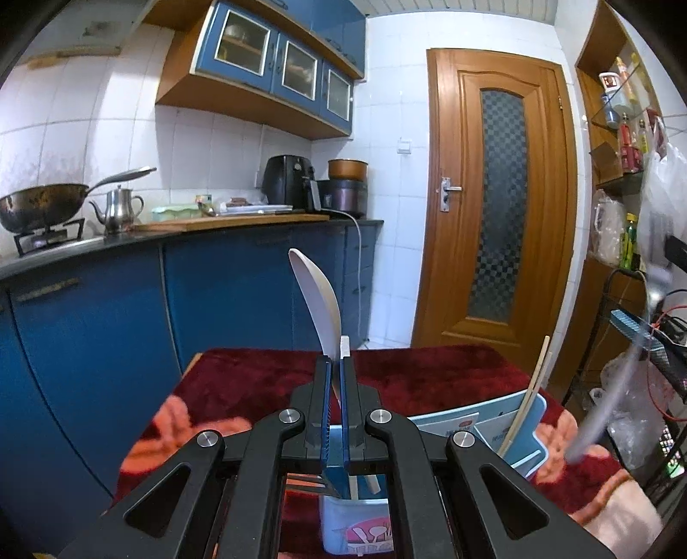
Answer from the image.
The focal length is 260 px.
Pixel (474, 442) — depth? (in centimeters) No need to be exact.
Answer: 6cm or so.
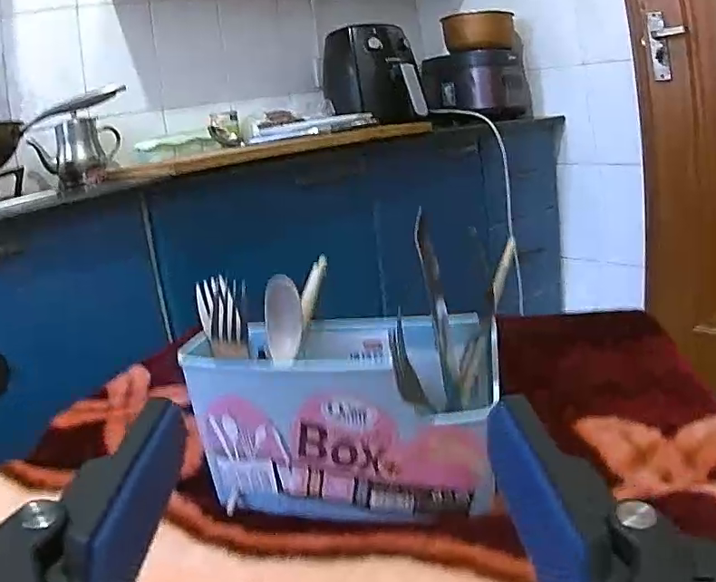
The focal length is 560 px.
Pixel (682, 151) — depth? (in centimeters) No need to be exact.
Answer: 121cm or so.
